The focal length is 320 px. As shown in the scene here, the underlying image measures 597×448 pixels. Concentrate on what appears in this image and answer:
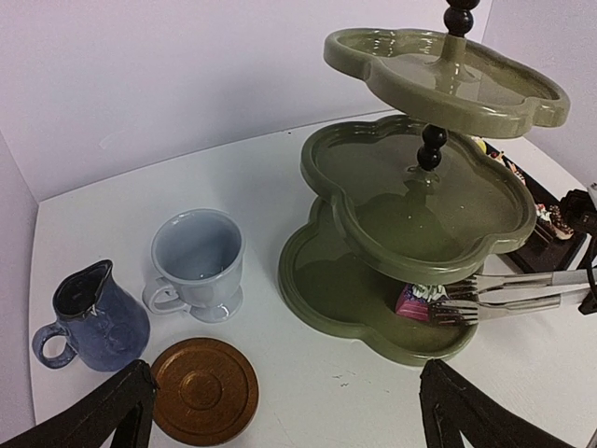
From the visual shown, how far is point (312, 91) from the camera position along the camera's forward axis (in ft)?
1.96

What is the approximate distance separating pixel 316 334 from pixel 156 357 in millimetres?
170

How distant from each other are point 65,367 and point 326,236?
1.160 ft

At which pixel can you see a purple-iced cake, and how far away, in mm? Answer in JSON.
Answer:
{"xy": [418, 301], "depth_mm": 311}

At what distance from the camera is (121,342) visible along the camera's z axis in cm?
26.5

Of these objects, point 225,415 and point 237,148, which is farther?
point 237,148

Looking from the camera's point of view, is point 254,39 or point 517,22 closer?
point 254,39

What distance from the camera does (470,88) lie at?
0.19 meters

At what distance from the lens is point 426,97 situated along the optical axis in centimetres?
14.9

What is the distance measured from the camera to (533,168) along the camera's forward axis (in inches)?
22.75

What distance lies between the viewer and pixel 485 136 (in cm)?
14.6

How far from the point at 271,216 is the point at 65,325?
0.29m

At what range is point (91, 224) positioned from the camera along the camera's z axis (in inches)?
16.22

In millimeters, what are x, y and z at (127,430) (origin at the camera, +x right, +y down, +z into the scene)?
(-50, 66, 75)

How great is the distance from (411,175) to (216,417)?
11.54 inches

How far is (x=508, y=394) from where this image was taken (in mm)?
257

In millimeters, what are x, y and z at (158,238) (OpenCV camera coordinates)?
(-122, 19, 277)

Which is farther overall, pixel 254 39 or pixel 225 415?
pixel 254 39
